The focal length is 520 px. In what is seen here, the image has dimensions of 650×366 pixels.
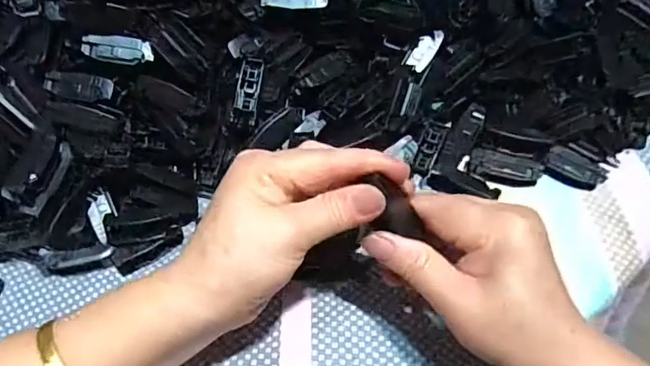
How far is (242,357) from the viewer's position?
0.31 metres

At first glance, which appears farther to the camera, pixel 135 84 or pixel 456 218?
pixel 135 84

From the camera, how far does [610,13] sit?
43.2cm

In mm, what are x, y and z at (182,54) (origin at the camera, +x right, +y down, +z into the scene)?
(-93, -83, 333)

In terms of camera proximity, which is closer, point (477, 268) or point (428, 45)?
point (477, 268)

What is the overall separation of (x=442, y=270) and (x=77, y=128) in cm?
24.8

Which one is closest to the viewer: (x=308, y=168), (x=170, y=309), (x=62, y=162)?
(x=170, y=309)

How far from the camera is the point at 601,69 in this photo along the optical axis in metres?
0.40

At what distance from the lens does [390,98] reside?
37.3 cm

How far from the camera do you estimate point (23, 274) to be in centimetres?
33.4

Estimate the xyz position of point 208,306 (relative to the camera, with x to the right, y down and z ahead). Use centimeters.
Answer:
(-5.1, 5.4, 22.5)

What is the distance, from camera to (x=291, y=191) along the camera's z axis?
0.25 m

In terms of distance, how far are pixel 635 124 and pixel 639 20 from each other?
3.73 inches

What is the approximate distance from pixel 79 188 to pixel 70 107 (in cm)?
5.6

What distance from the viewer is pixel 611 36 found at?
424 millimetres

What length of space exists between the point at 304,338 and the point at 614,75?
29.4cm

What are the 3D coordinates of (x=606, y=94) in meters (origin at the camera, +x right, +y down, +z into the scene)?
(0.202, -0.064, 0.402)

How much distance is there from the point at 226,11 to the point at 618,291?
32.2cm

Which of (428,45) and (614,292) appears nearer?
(614,292)

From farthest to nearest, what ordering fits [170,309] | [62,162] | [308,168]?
[62,162] > [308,168] > [170,309]

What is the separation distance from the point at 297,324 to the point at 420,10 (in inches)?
9.56

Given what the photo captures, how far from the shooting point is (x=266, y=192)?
0.24 meters

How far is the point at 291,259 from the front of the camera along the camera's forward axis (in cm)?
23.6
